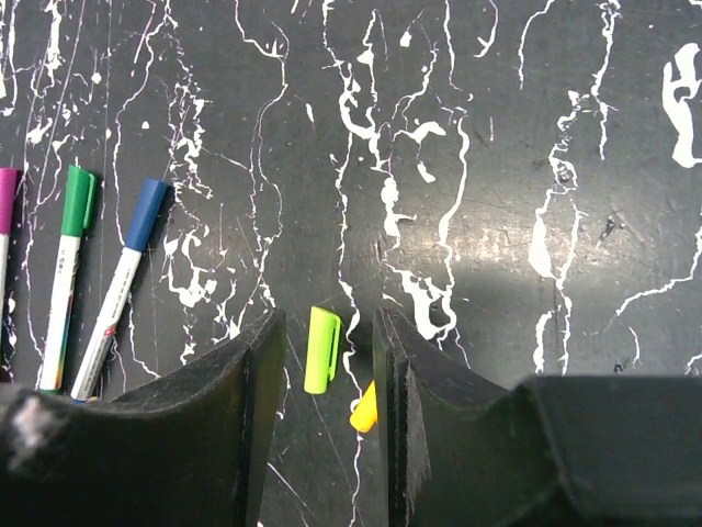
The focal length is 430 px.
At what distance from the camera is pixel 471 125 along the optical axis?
0.204 metres

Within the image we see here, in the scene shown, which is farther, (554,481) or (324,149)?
(324,149)

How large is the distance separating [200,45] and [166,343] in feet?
0.556

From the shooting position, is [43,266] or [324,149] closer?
[324,149]

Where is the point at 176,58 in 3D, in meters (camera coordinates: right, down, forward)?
(-0.101, -0.120, 0.246)

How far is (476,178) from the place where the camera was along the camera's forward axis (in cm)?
20.3

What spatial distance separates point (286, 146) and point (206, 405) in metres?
0.182

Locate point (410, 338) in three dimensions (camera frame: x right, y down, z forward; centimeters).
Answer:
(1.5, 1.8, 11.0)

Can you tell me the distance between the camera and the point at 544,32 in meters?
0.196

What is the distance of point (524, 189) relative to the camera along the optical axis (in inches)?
7.76

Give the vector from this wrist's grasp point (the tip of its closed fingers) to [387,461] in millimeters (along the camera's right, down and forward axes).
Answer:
(17, 32, -41)

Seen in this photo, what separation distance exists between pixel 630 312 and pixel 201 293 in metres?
0.211

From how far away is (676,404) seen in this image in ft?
0.109

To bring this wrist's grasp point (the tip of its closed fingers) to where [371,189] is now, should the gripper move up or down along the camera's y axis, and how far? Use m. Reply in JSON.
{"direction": "up", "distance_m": 0.056}

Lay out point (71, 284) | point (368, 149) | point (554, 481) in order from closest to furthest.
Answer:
point (554, 481) → point (368, 149) → point (71, 284)

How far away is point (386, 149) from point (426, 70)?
0.042 meters

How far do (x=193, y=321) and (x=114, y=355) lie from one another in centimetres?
5.8

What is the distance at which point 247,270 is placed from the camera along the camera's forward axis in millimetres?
232

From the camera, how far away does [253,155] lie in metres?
0.232

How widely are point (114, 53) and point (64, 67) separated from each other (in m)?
0.038

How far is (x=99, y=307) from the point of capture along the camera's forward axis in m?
0.256

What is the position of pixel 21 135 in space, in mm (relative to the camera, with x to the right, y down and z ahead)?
(-213, -85, 274)

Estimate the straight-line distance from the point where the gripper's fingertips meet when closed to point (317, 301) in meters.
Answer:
0.072

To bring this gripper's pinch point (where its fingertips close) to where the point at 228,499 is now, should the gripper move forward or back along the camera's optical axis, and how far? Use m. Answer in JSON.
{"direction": "back", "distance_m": 0.071}

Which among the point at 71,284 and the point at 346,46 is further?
the point at 71,284

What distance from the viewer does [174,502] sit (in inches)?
2.38

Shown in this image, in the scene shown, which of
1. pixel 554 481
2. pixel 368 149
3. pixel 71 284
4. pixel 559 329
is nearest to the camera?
pixel 554 481
